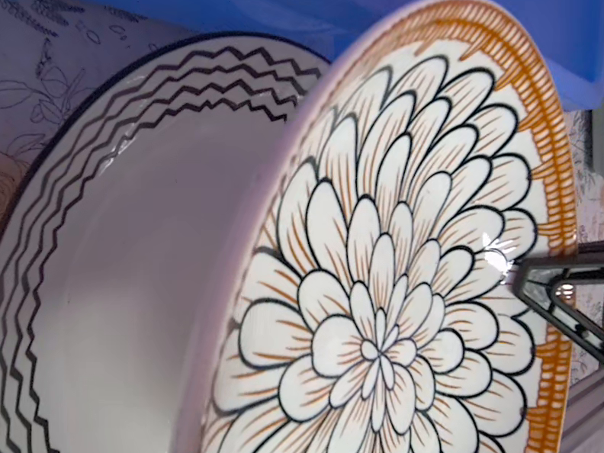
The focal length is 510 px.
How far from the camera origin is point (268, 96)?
0.706 ft

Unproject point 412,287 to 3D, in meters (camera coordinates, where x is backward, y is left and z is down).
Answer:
(-0.186, -0.038, 0.020)

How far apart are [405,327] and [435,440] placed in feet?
0.17

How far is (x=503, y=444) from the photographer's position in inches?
8.68

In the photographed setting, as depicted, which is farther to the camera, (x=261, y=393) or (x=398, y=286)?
(x=398, y=286)

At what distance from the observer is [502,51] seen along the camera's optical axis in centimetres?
16.5

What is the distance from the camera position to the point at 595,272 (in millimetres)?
219

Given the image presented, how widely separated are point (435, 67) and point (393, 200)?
0.129 ft

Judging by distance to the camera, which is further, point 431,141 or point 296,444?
point 431,141

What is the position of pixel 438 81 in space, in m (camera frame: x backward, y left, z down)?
(-0.155, -0.040, -0.040)

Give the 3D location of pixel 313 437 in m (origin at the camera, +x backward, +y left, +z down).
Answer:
(-0.144, -0.002, 0.054)

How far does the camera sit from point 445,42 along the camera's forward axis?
0.14 m

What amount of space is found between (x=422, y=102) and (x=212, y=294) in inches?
4.00

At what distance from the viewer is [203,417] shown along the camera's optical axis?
7.4 cm

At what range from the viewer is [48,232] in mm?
157

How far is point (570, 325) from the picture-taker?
0.739ft

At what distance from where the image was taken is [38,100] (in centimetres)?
16.8

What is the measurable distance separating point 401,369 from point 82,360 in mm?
116

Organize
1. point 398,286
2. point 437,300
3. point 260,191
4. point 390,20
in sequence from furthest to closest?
point 437,300 > point 398,286 > point 390,20 > point 260,191

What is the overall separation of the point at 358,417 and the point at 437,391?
0.182 ft

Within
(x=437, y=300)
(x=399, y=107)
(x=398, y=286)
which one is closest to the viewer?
(x=399, y=107)

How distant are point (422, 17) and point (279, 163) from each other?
6.2 cm

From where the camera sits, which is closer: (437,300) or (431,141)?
(431,141)
